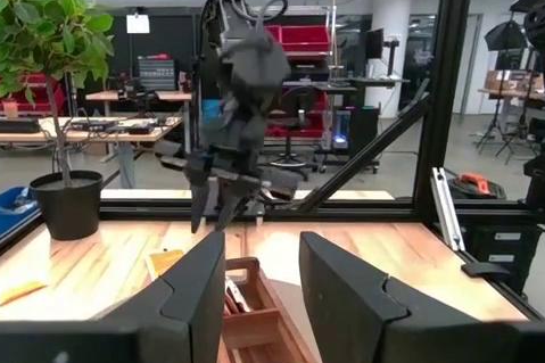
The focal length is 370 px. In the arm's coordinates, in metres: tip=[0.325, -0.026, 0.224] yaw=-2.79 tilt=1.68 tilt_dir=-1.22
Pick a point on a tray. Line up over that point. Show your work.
Tray: at (266, 360)
Where the gripper would land: below the picture
Error right in the picture: about 0.029 m
Error up in the picture: about 0.209 m
Picture right, in the arm's axes = (cos(yaw), sin(yaw)) = (cos(-2.79), sin(-2.79)) = (-0.939, -0.344)
Picture up, in the arm's axes = (-sin(yaw), cos(yaw)) = (0.344, -0.939)
Move = error right * picture right + error up * picture up = 0.029 * (-0.939, -0.344) + 0.209 * (0.344, -0.939) = (0.045, -0.206) m
Target = tip + move = (0.325, -0.026) + (0.045, -0.206) = (0.370, -0.232) m
Length of the move = sqrt(0.045^2 + (-0.206)^2) = 0.211 m
Lined up to begin with (within 0.02 m)? 0.211 >= 0.02, so no
